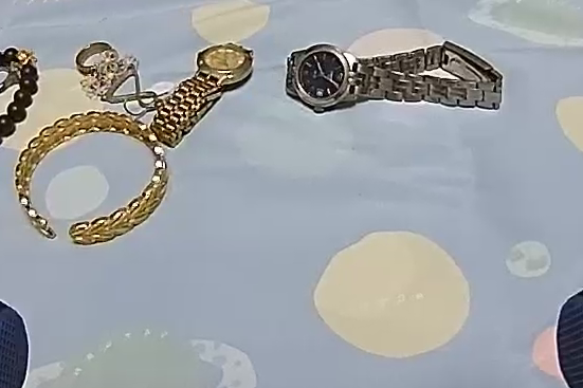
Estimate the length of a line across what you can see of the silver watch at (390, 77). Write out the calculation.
Real size: about 8.8 cm
Endpoints: (286, 79), (500, 75)
Size in pixels = sqrt((500 - 286)^2 + (79 - 75)^2) = 214 px
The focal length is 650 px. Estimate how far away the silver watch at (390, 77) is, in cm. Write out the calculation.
Distance from the camera = focal length * real size / size in pixels = 650 * 8.8 / 214 = 26.7 cm
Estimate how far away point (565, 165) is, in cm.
22.5
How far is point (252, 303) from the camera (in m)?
0.196
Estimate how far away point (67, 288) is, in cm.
20.2
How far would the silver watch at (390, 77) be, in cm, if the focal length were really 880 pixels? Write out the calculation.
Distance from the camera = focal length * real size / size in pixels = 880 * 8.8 / 214 = 36.2 cm
